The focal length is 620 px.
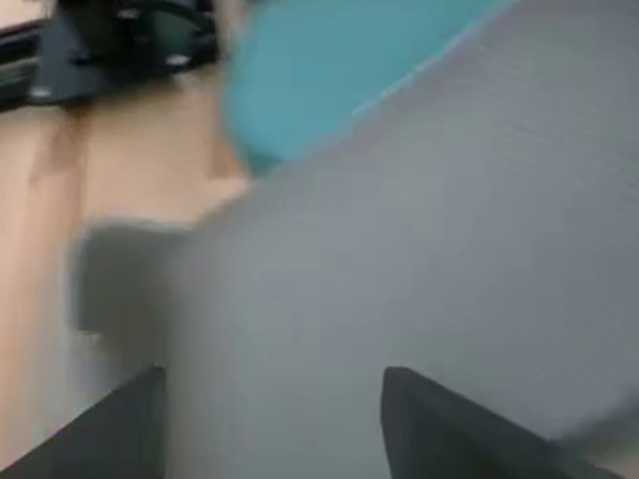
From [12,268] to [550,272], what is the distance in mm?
378

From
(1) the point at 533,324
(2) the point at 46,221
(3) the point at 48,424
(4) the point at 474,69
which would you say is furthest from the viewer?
(2) the point at 46,221

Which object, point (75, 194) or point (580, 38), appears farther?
point (75, 194)

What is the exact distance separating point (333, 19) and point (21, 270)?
0.967ft

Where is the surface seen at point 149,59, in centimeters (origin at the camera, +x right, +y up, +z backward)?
(-12.3, 12.9, -44.0)

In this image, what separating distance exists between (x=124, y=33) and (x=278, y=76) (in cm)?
29.0

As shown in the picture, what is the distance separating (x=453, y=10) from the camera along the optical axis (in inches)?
7.92

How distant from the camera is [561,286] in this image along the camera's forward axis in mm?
113

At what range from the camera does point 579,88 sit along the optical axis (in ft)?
0.392

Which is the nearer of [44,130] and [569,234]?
[569,234]

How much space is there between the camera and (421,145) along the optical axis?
5.54 inches

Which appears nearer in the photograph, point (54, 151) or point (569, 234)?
point (569, 234)

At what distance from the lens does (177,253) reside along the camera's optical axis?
17.7 centimetres

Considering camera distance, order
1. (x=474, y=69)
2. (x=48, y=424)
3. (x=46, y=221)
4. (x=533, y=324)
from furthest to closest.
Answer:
1. (x=46, y=221)
2. (x=48, y=424)
3. (x=474, y=69)
4. (x=533, y=324)

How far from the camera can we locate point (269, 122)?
7.44 inches

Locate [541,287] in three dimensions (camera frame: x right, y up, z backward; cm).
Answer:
(3.8, -0.9, -11.6)

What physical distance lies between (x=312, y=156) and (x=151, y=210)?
0.266 metres

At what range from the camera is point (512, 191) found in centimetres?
12.4

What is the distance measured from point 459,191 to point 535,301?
2.8 centimetres

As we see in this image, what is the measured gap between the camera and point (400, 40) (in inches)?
7.81

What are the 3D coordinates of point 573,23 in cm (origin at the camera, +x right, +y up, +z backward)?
(4.5, 3.8, -12.1)

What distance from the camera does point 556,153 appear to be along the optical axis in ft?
0.395
